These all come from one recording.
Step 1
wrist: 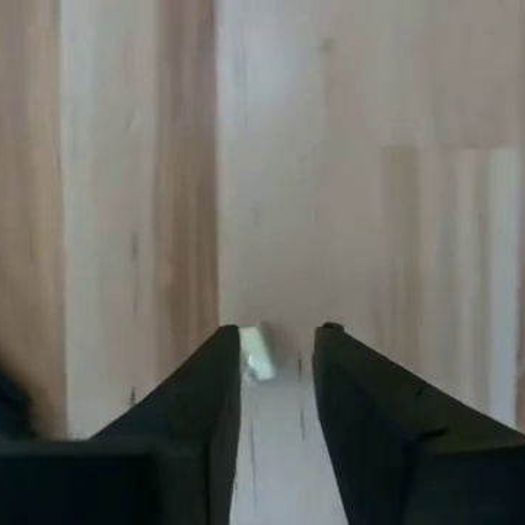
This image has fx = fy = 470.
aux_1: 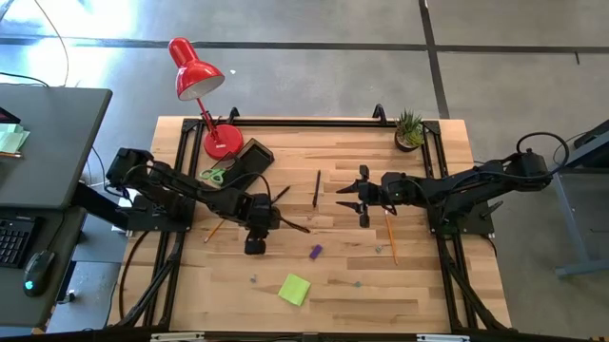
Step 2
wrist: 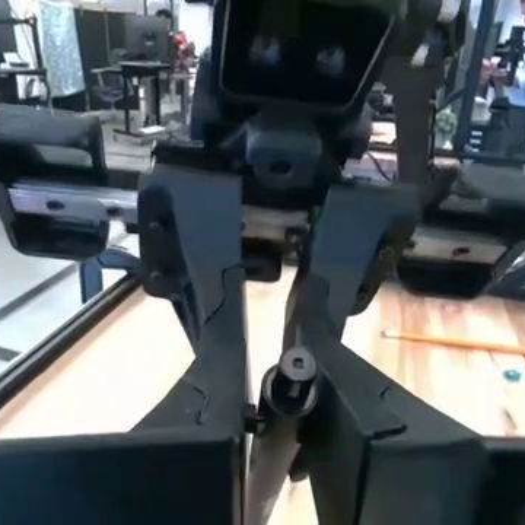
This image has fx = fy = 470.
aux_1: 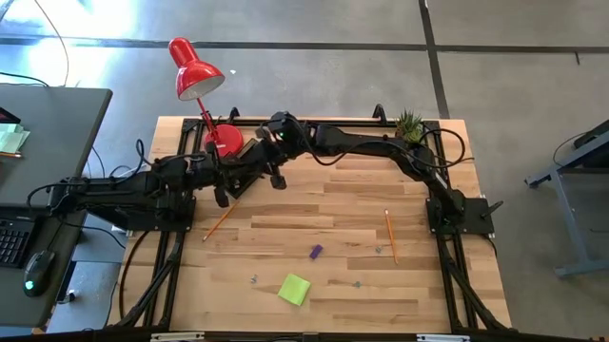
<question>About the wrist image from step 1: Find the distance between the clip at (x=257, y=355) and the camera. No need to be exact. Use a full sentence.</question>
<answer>Along the camera's viewing axis, the clip at (x=257, y=355) is 13 cm out.</answer>
